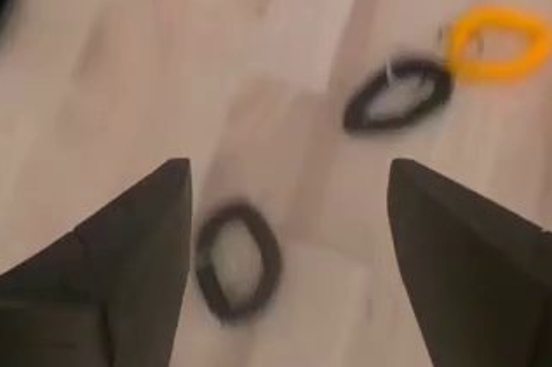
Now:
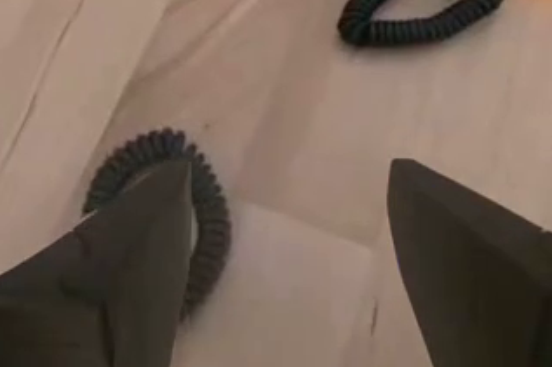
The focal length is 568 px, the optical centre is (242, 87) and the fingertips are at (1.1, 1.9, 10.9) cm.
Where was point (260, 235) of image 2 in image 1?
[300, 262]
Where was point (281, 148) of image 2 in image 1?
[310, 204]
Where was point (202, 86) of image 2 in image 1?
[258, 163]
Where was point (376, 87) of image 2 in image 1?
[370, 158]
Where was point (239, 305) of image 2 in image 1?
[284, 313]
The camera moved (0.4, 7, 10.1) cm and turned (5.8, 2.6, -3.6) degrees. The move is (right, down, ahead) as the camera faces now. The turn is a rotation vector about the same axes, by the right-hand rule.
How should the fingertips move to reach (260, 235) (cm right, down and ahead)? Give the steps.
Match in image 1: (300, 262)
Lens distortion: small
With the camera's turn undone = (300, 262) rotated by (-5.8, -2.6, 3.6) degrees = (262, 329)
Parallax in y = 329 - 235 = 94 px
Pixels from centre = 329 - 87 = 242 px
Depth = (focal length * move down - pixels from centre * move ahead) / parallax = (568 * 7 - 242 * 10.1) / 94 = (3976 - 2444.2) / 94 = 1531.8 / 94 = 16.3 cm
Right of the camera = (x - centre x) * depth / focal length = (260 - 242) * 16.3 / 568 = 0.5 cm
Down from the camera = (y - centre y) * depth / focal length = (235 - 87) * 16.3 / 568 = 4.2 cm
Offset = (right, down, depth) - fingertips = (0.5, 4.2, 16.3) - (1.1, 1.9, 10.9) = (-0.6, 2.3, 5.4) cm
Between the fingers? no
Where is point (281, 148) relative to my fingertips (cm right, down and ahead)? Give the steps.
Match in image 1: (310, 204)
Lens distortion: small
With the camera's turn undone = (310, 204) rotated by (-5.8, -2.6, 3.6) degrees = (276, 268)
Parallax in y = 268 - 148 = 120 px
Pixels from centre = 268 - 87 = 181 px
Depth = (focal length * move down - pixels from centre * move ahead) / parallax = (568 * 7 - 181 * 10.1) / 120 = (3976 - 1828.1) / 120 = 2147.9 / 120 = 17.9 cm
Right of the camera = (x - centre x) * depth / focal length = (281 - 242) * 17.9 / 568 = 1.2 cm
Down from the camera = (y - centre y) * depth / focal length = (148 - 87) * 17.9 / 568 = 1.9 cm
Offset = (right, down, depth) - fingertips = (1.2, 1.9, 17.9) - (1.1, 1.9, 10.9) = (0.1, 0.0, 7.0) cm
Between the fingers? no
